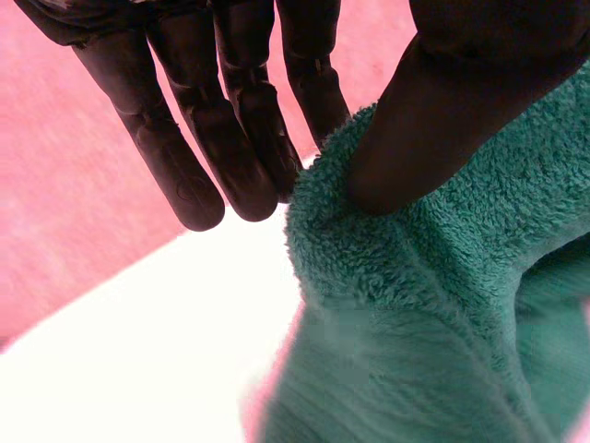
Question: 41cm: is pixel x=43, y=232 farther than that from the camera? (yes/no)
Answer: Yes.

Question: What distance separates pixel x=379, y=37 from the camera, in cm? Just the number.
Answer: 65.5

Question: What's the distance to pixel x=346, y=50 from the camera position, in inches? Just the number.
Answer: 25.1

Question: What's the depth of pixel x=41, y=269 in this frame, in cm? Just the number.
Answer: 54.6

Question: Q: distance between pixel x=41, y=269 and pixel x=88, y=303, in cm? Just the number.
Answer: 9.6

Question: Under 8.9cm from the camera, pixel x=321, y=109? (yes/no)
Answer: No.

